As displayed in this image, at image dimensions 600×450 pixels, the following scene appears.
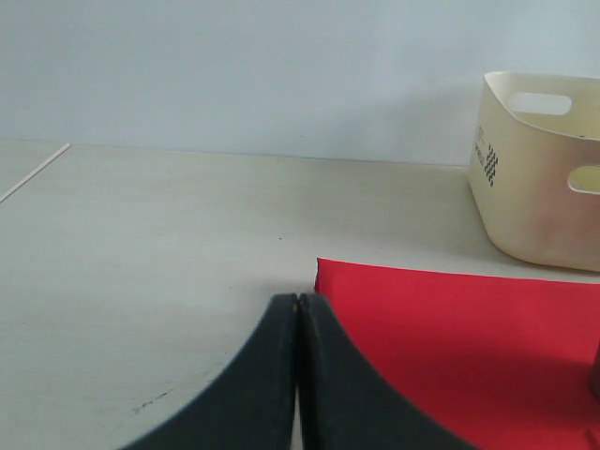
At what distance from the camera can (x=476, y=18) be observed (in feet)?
1.911

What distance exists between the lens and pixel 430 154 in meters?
0.677

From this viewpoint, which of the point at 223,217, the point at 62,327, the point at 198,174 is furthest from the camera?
the point at 198,174

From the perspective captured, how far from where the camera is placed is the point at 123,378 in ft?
1.111

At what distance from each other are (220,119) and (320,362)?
0.621 m

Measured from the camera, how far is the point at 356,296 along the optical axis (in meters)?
0.403

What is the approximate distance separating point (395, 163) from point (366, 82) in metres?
0.129

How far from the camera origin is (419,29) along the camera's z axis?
59.3 cm

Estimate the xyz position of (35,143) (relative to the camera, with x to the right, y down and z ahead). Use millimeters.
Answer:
(-396, -91, 702)

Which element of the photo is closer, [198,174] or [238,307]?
[238,307]

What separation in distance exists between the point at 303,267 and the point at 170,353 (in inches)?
5.92

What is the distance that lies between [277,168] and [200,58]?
0.182 m

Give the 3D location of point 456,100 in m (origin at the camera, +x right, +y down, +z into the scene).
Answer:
(0.217, -0.142, 0.638)

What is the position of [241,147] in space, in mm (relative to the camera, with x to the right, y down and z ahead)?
(-85, -85, 690)

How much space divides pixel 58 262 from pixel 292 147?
35.2 centimetres

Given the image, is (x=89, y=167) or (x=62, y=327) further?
(x=89, y=167)

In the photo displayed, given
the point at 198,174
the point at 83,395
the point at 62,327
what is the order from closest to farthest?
the point at 83,395 → the point at 62,327 → the point at 198,174

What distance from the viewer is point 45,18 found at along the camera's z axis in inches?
24.51

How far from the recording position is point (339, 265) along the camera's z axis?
1.438 ft

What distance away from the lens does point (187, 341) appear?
37.1 cm

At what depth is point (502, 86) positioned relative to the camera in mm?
567

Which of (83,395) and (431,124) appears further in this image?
(431,124)

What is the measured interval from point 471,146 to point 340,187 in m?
0.205
